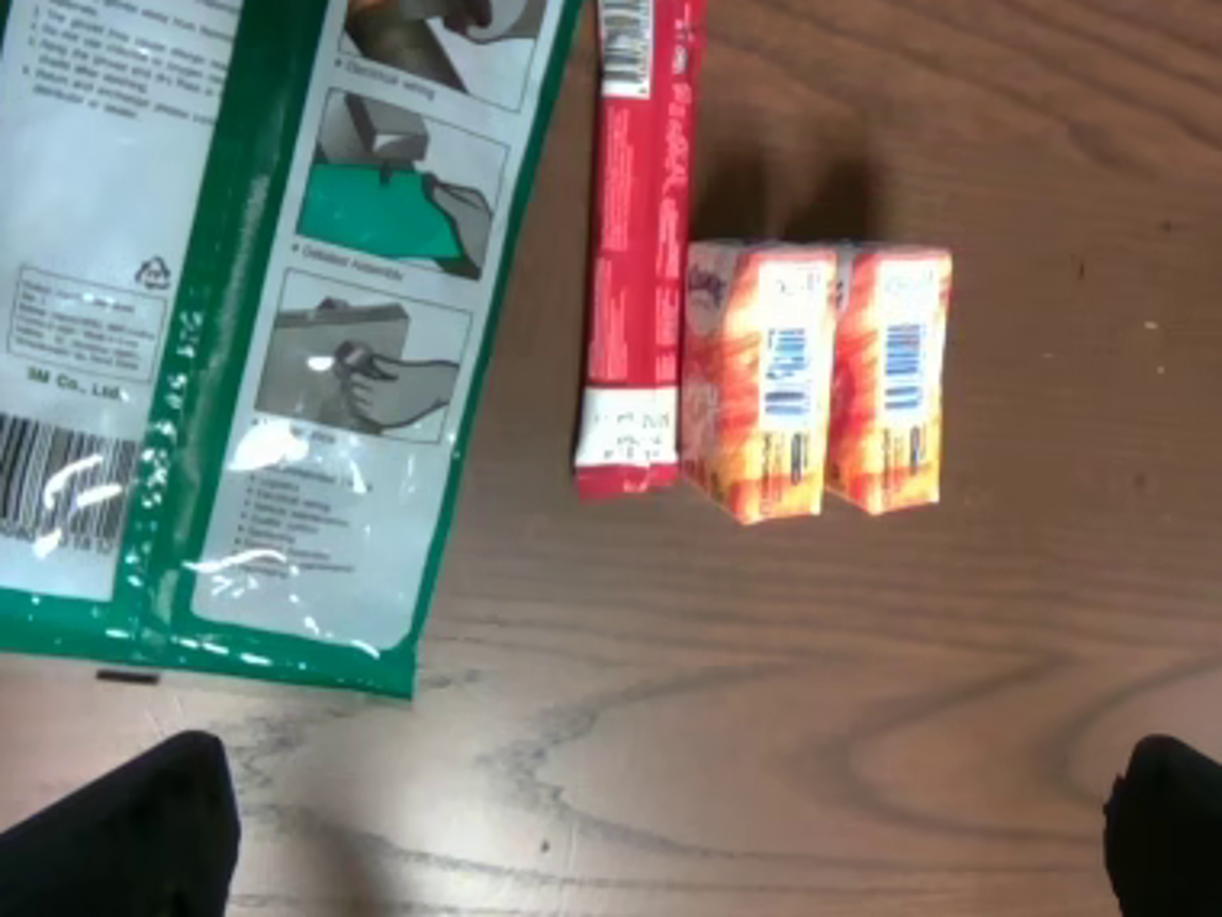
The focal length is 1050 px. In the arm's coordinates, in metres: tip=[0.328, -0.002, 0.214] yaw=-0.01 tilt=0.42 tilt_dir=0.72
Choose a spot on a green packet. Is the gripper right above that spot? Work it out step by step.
Green packet: pixel (281, 46)
Going straight down, the gripper lands at: (424, 415)
Gap right in the picture ≈ -0.033 m
Gap up in the picture ≈ 0.096 m
Picture right, in the arm's axes = (cos(yaw), sin(yaw)) = (cos(-0.01), sin(-0.01)) = (1.000, -0.010)
Picture up, in the arm's axes = (-sin(yaw), cos(yaw)) = (0.010, 1.000)
Move = gap right × picture right + gap up × picture up = -0.033 × (1.000, -0.010) + 0.096 × (0.010, 1.000) = (-0.032, 0.096) m
New position = tip + move = (0.328, -0.002) + (-0.032, 0.096) = (0.296, 0.094) m
Distance to move = √((-0.032)² + 0.096²) = 0.101 m
Lined up (within 0.02 m)? 0.101 ≥ 0.02, so no
